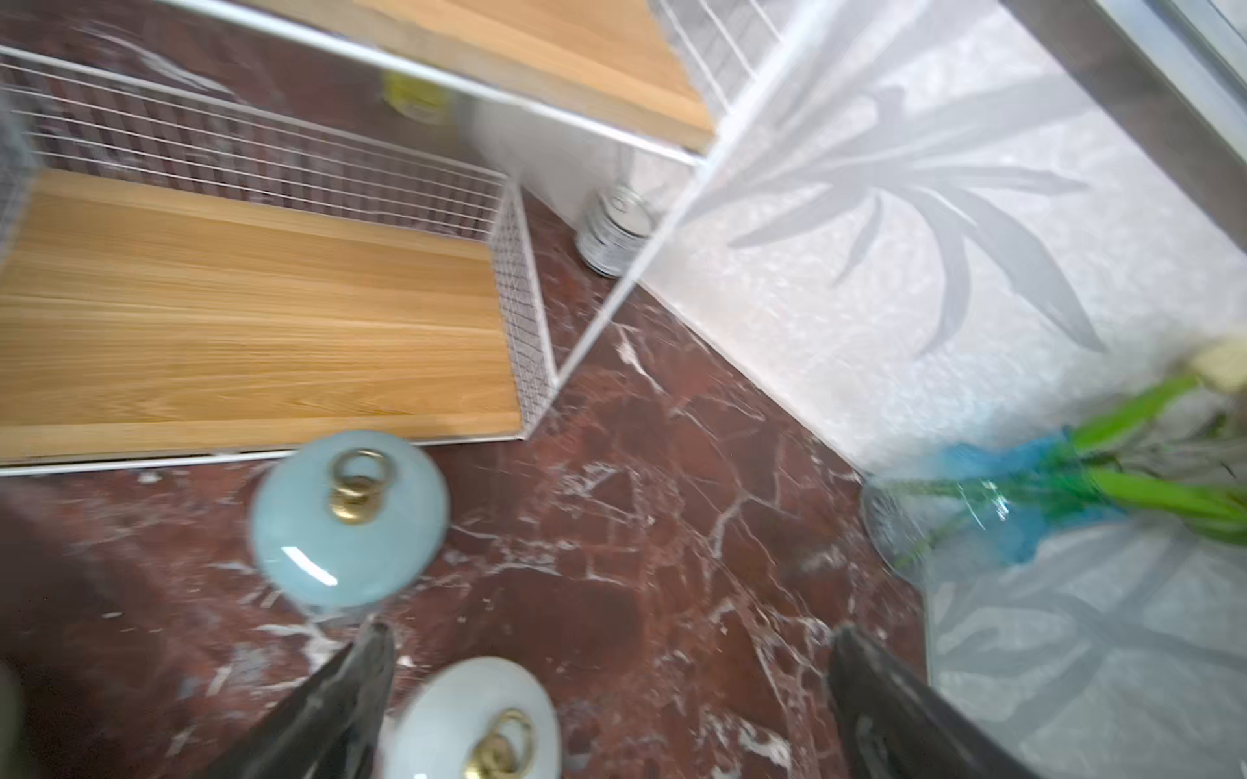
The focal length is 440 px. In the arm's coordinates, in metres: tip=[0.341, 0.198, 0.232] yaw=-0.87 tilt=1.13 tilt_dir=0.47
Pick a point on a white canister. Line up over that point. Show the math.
White canister: pixel (471, 714)
Spot straight below the gripper: (472, 684)
Gap right in the image ~ 0.000 m
Gap up in the image ~ -0.011 m
Image right, in the arm's axes = (cos(yaw), sin(yaw)) = (cos(-0.87), sin(-0.87)) = (0.645, -0.764)
Image up, in the arm's axes = (-sin(yaw), cos(yaw)) = (0.764, 0.645)
Move = gap right * image right + gap up * image up = 0.000 * (0.645, -0.764) + (-0.011) * (0.764, 0.645) = (-0.008, -0.007) m
Target = tip + move = (0.341, 0.198) + (-0.008, -0.007) = (0.333, 0.191) m
Length of the move = sqrt((-0.008)**2 + (-0.007)**2) = 0.011 m
Lined up before moving (within 0.02 m)? 0.011 < 0.02, so yes
